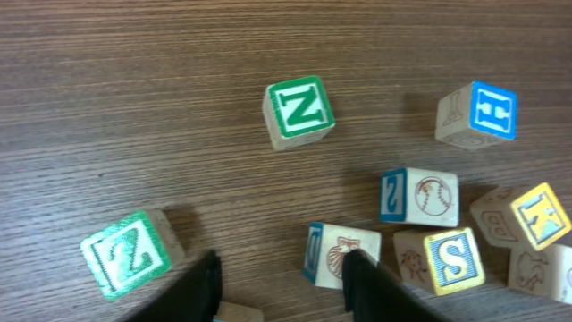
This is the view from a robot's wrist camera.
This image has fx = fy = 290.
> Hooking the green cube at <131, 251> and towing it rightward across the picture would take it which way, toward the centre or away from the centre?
toward the centre
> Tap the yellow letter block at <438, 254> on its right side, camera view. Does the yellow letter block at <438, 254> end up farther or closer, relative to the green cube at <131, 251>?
closer
